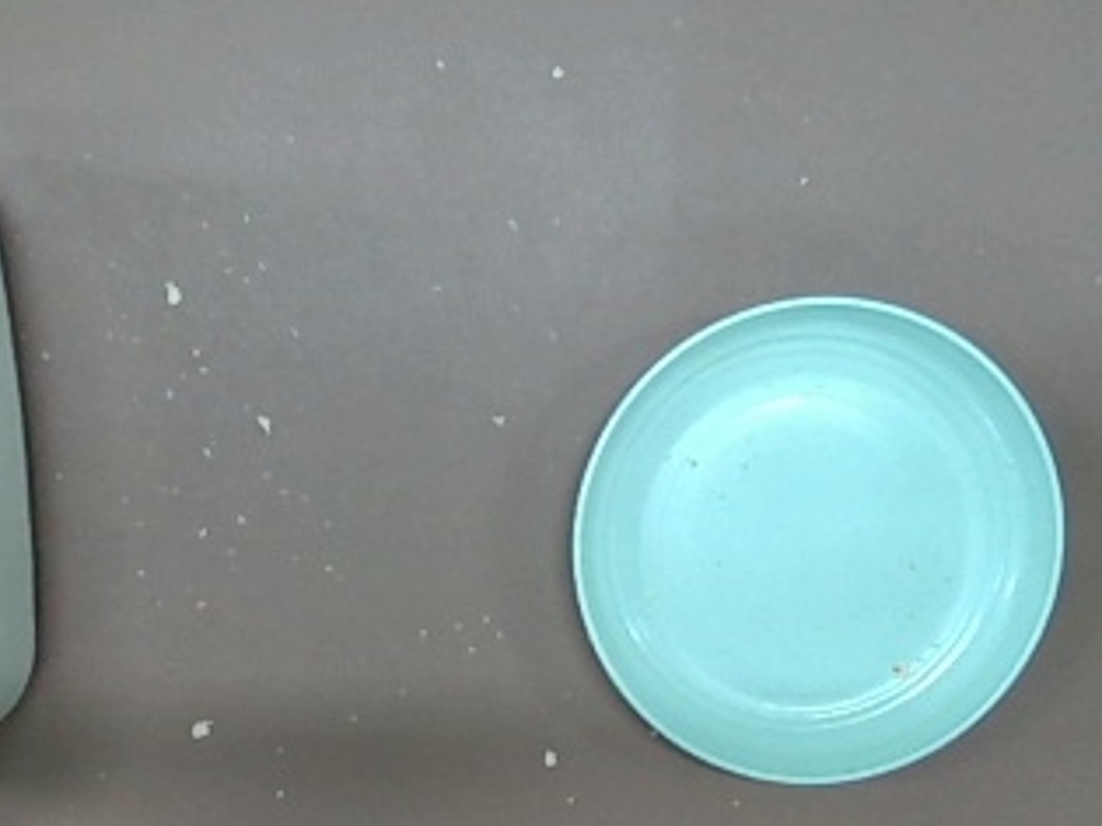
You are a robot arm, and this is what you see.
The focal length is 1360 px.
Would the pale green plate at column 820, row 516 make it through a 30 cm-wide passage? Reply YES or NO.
YES
